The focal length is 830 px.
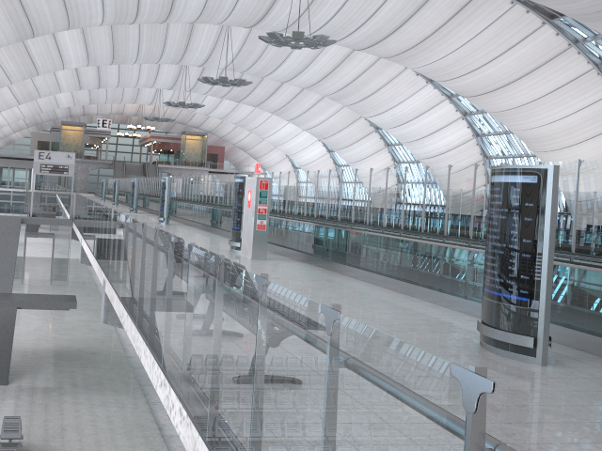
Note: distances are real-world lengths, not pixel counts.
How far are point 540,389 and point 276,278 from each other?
7.89 meters

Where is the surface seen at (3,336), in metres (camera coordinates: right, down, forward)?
(-10.17, 3.81, 28.13)

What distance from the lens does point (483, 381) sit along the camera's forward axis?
188 centimetres

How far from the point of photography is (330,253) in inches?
675

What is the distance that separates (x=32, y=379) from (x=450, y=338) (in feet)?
67.5

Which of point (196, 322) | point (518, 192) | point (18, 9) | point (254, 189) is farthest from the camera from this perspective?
point (18, 9)

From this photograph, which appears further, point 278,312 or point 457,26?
point 457,26

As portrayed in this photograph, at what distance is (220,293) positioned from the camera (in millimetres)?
4604

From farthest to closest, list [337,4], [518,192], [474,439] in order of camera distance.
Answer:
[337,4], [518,192], [474,439]

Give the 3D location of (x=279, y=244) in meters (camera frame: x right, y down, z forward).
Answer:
(-0.53, 0.48, 20.82)

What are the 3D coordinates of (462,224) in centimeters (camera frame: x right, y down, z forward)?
(286, -3, 1507)

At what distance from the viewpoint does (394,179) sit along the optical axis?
18.0 m

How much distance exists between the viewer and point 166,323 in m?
6.46

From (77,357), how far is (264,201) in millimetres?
15224

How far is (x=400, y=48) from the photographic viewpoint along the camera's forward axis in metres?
52.0

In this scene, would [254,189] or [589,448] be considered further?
[254,189]

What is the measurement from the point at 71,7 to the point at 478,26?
23116 millimetres

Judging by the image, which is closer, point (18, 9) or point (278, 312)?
point (278, 312)

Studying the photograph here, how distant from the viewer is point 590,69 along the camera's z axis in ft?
164

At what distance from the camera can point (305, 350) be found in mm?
3109

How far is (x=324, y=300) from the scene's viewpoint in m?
11.9

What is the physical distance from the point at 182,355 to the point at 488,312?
3986 millimetres

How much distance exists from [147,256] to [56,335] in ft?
92.3
